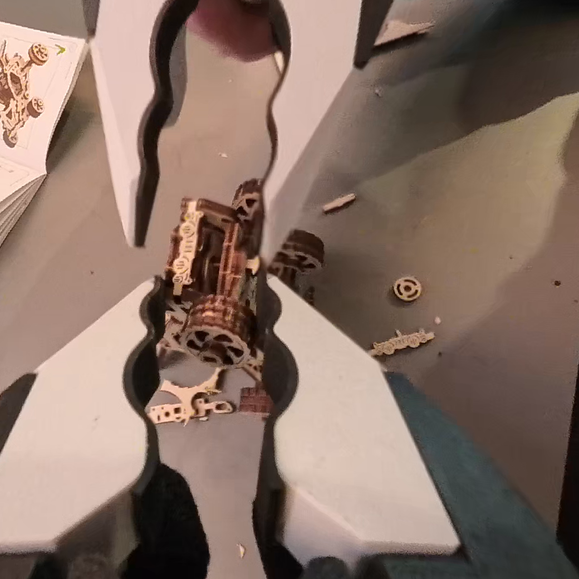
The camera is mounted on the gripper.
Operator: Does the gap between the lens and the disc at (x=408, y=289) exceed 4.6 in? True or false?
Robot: True.
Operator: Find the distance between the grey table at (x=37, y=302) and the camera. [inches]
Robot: 9.8 in.
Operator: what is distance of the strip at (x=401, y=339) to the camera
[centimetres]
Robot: 23.1 cm.
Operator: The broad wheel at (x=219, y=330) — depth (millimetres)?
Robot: 123 mm.
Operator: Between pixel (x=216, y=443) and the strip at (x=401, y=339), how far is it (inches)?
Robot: 4.1 in.
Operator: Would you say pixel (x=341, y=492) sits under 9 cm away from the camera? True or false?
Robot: True.
